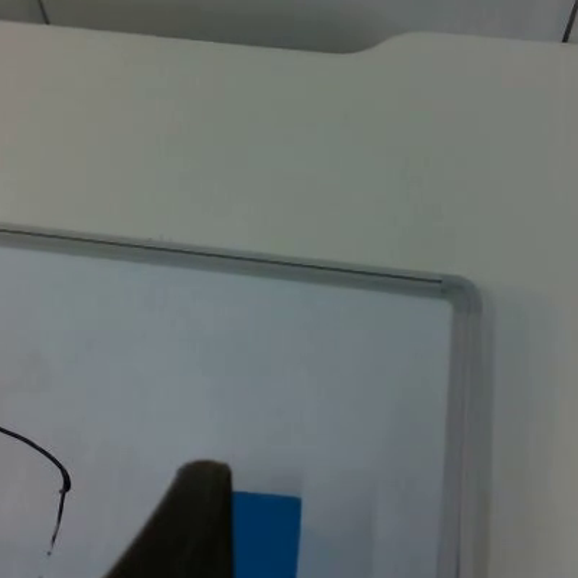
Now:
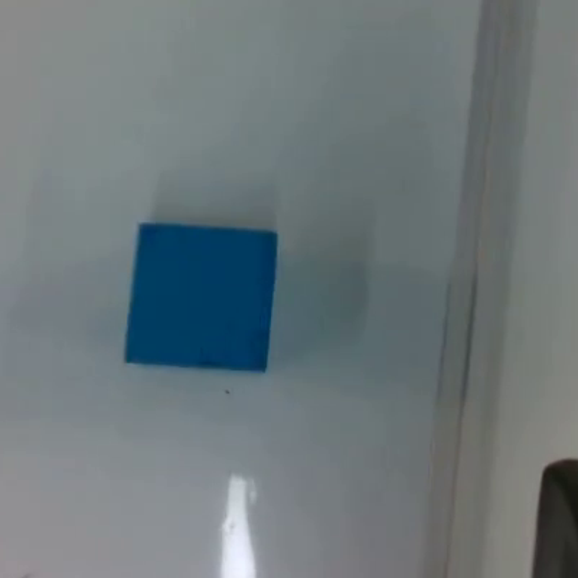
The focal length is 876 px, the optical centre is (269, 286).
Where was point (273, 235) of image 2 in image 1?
[298, 500]
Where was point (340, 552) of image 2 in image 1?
out of view
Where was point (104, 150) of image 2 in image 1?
[175, 440]
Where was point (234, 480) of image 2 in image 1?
out of view
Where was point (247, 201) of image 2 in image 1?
[281, 477]
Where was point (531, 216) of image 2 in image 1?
[501, 490]
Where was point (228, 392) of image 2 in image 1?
out of view
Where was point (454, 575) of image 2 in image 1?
out of view
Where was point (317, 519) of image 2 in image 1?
out of view
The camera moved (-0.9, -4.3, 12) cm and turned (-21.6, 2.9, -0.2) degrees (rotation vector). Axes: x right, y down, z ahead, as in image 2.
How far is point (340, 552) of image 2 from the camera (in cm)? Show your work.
In image 1: out of view, so can't triangulate
Depth by eye: about 33.7 cm
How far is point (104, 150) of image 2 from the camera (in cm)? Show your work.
In image 1: (175, 440)
Lens distortion: small
With the camera's turn undone = (175, 440) rotated by (21.6, -2.9, 0.2) degrees = (129, 105)
Parallax in y = 105 - 150 = -45 px
Pixels from centre = 105 - 286 = -181 px
Depth = (focal length * move down - pixels from centre * move ahead) / parallax = (876 * (-4.3) - (-181) * 12) / (-45) = (-3766.8 - (-2172)) / (-45) = -1594.8 / (-45) = 35.4 cm
